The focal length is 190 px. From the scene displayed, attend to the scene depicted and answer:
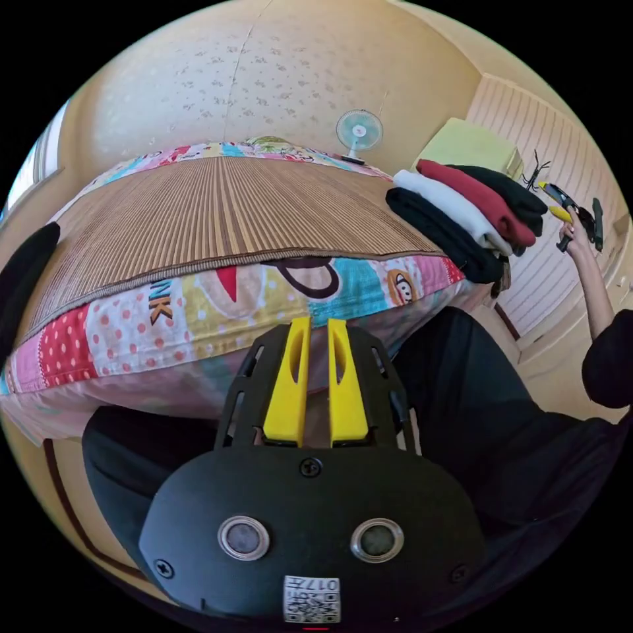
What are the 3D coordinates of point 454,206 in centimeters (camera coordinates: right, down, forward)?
(39.8, -34.0, 40.0)

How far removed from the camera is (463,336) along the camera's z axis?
1.117 feet

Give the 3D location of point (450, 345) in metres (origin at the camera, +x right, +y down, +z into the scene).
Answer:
(0.290, 0.051, 0.352)

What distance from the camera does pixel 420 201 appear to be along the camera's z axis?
0.47 m

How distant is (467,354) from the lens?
315mm

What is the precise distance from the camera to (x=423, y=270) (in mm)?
344

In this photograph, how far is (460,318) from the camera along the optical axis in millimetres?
370

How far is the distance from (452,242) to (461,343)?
11.71 inches

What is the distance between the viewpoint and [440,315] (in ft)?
1.30

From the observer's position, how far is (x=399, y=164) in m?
1.86

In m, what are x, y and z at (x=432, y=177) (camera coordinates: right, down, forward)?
(0.398, -0.507, 0.463)

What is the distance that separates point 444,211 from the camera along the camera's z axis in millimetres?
437

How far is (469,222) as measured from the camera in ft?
1.26
